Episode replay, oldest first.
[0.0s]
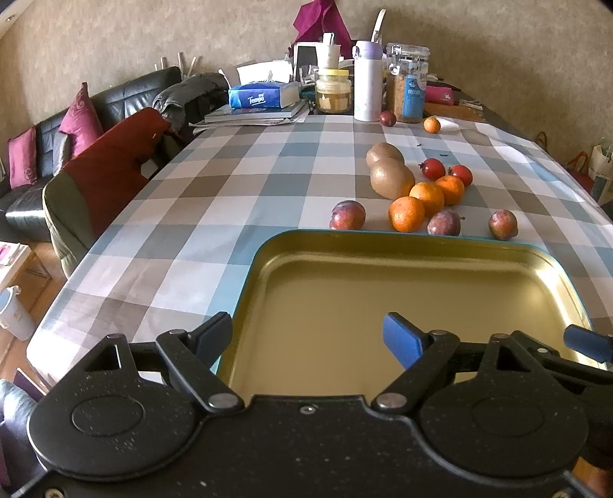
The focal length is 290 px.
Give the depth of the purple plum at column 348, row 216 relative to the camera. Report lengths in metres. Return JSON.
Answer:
{"estimate_m": 0.29}
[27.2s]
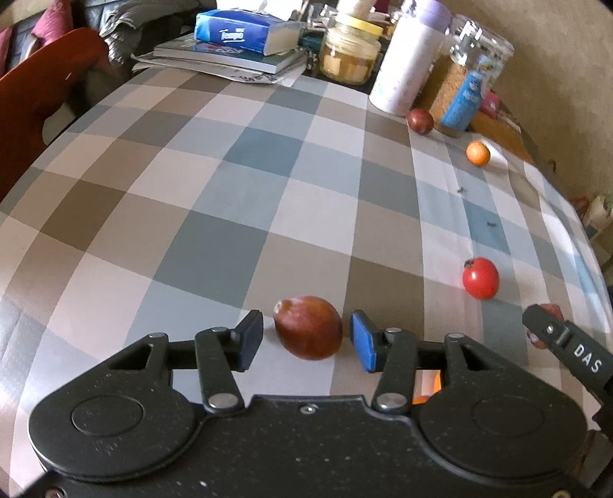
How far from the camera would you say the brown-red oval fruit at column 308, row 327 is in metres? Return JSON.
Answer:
{"estimate_m": 0.14}
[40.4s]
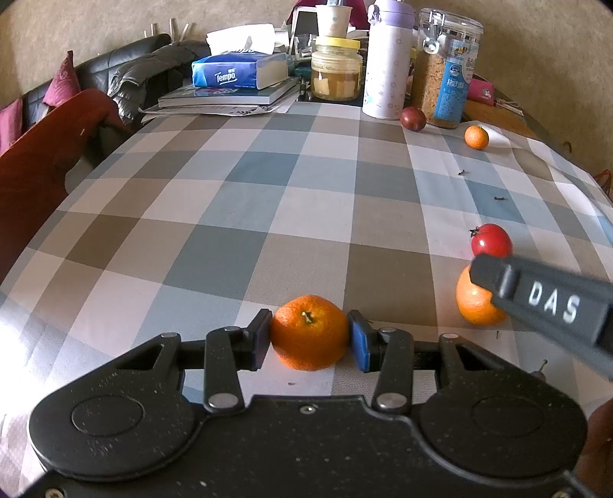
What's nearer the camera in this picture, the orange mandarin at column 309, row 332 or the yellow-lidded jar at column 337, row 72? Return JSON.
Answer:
{"estimate": "orange mandarin"}
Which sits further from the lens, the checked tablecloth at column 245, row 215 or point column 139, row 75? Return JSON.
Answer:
{"estimate": "point column 139, row 75"}
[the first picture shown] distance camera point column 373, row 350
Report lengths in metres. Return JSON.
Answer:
{"estimate_m": 0.20}
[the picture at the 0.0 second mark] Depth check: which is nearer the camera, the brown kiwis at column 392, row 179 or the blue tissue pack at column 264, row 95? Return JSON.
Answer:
{"estimate": "brown kiwis"}
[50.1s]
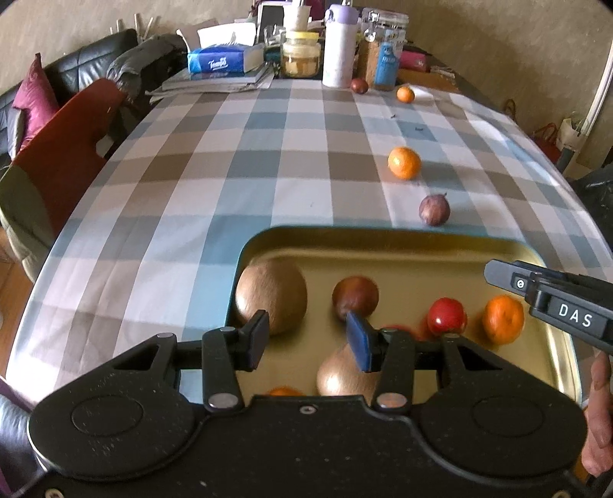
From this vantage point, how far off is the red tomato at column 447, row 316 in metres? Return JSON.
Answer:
{"estimate_m": 0.20}
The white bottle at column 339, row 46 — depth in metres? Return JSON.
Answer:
{"estimate_m": 0.48}
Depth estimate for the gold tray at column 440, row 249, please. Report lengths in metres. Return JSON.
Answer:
{"estimate_m": 0.26}
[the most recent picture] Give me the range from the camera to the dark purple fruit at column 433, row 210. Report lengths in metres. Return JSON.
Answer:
{"estimate_m": 0.28}
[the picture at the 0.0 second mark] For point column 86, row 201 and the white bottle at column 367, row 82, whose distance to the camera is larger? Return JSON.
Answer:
{"estimate": "white bottle at column 367, row 82"}
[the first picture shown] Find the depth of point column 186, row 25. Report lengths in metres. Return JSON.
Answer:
{"estimate_m": 1.31}
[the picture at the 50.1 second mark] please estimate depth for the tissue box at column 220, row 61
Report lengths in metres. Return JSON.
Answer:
{"estimate_m": 0.54}
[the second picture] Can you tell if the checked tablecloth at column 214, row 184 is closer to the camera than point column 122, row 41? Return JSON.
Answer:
{"estimate": true}
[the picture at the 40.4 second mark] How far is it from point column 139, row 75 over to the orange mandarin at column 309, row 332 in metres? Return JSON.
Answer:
{"estimate_m": 0.72}
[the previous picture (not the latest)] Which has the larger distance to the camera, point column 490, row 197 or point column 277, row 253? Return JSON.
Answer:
{"estimate": "point column 490, row 197"}
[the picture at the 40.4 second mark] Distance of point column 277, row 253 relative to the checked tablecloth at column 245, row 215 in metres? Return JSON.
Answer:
{"estimate_m": 0.05}
